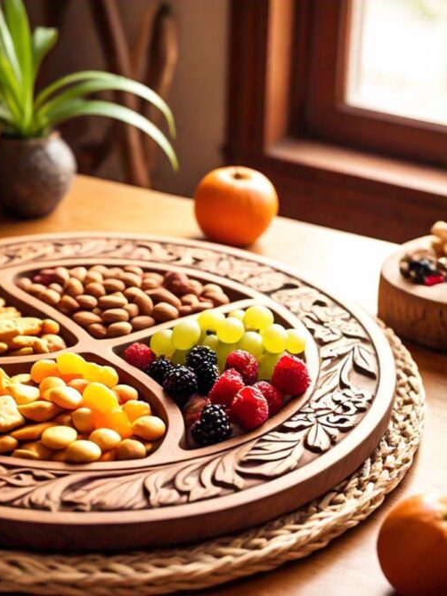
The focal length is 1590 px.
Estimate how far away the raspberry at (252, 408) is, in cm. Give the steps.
Edges: (248, 385), (248, 431)
Physical span: about 2.7 cm
Apparent span = 431 - 385 = 46 px
Distance from the camera = focal length * physical span / apparent span = 1590 * 2.7 / 46 = 93.3 cm
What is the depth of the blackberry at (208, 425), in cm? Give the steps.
Edges: (211, 403), (211, 445)
Physical span: about 2.4 cm
Apparent span = 445 - 403 = 42 px
Distance from the camera = focal length * physical span / apparent span = 1590 * 2.4 / 42 = 90.9 cm
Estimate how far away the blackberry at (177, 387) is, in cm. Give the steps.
Edges: (168, 371), (193, 396)
Physical span: about 2.2 cm
Apparent span = sqrt((193 - 168)^2 + (396 - 371)^2) = 35 px
Distance from the camera = focal length * physical span / apparent span = 1590 * 2.2 / 35 = 99.9 cm
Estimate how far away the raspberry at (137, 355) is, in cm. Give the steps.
Edges: (126, 347), (151, 364)
Physical span: about 1.9 cm
Apparent span = sqrt((151 - 126)^2 + (364 - 347)^2) = 30 px
Distance from the camera = focal length * physical span / apparent span = 1590 * 1.9 / 30 = 100.7 cm
